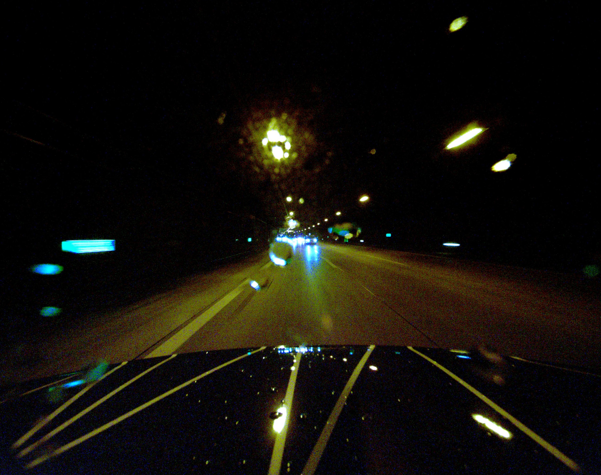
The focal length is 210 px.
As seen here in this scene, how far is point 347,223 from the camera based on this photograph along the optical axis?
4319 cm

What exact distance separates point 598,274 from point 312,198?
15.5 m

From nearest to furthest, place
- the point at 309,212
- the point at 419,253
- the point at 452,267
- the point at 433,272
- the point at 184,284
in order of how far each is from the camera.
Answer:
the point at 184,284 → the point at 433,272 → the point at 452,267 → the point at 419,253 → the point at 309,212

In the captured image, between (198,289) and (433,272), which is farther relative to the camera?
(433,272)

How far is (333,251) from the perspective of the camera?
2287cm

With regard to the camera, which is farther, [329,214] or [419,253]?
[329,214]

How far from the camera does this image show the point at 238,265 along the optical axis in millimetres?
13592

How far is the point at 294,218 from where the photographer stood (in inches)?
1540

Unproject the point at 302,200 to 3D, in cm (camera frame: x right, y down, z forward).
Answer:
(11, -365, 1966)

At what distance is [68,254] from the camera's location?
5119 mm

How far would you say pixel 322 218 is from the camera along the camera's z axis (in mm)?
40361

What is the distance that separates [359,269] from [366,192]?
790 cm

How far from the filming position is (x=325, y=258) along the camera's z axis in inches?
615

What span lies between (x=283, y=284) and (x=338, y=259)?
8209 millimetres

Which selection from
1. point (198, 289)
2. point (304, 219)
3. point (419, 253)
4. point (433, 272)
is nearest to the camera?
point (198, 289)

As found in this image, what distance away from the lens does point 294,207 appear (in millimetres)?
24262

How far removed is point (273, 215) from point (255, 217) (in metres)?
8.53

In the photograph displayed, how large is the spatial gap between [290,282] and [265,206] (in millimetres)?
16896

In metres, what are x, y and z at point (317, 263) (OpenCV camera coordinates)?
(0.98, 1.47, 13.20)

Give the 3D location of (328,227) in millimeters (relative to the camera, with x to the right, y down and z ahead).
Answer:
(8259, -3783, 63956)

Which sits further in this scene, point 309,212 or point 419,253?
point 309,212

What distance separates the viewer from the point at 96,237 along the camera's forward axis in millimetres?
5798

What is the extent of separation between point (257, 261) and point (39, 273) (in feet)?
36.5
